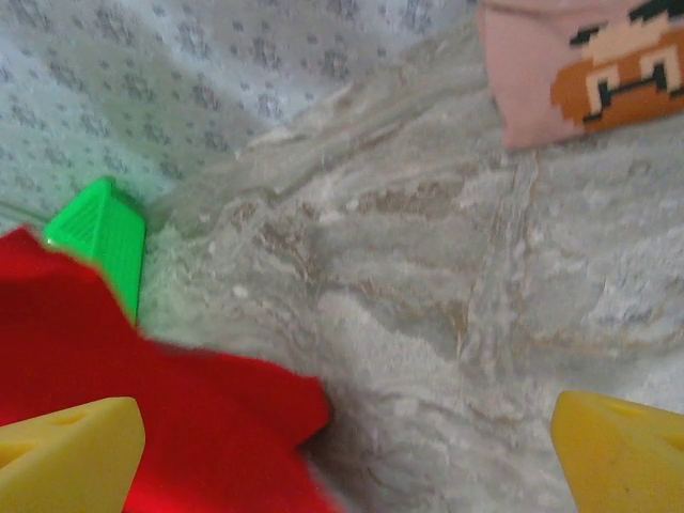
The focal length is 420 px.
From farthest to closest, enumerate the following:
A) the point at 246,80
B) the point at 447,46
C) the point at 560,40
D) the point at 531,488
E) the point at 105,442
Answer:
the point at 246,80
the point at 447,46
the point at 560,40
the point at 531,488
the point at 105,442

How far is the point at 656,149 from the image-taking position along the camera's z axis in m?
0.308

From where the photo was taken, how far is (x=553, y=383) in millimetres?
294

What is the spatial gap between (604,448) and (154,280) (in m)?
0.696

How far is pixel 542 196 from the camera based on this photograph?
0.346 meters

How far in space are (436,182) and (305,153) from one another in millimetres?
212

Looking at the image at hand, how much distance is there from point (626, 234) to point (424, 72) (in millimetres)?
290

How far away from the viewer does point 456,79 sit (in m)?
0.447

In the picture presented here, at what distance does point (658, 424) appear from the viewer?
7.3cm

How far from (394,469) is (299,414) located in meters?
0.089

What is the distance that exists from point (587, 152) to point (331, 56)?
12.79 inches

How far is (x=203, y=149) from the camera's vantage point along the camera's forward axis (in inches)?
26.08

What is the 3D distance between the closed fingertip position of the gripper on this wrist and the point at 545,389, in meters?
0.254

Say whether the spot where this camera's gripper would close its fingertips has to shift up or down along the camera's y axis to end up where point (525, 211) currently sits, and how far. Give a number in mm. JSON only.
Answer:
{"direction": "up", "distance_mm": 74}

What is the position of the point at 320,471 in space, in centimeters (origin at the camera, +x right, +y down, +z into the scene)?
(-2.1, 19.5, 37.6)

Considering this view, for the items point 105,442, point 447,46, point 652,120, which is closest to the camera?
point 105,442

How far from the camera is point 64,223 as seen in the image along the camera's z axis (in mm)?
781

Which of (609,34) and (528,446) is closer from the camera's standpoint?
(528,446)

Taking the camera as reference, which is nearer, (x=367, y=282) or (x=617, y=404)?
(x=617, y=404)

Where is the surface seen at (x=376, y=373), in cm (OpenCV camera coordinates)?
(3.0, 10.6, 37.9)

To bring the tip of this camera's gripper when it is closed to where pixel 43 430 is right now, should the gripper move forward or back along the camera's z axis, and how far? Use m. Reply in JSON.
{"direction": "back", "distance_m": 0.019}

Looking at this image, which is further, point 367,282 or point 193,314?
point 193,314

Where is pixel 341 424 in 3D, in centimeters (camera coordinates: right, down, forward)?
(-0.2, 15.4, 38.1)

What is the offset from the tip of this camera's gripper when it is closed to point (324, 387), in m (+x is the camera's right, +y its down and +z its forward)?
(-0.020, 0.092, 0.313)

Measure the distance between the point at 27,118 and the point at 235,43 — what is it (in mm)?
343

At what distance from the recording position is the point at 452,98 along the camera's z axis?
1.447 feet

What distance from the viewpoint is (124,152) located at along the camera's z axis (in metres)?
0.663
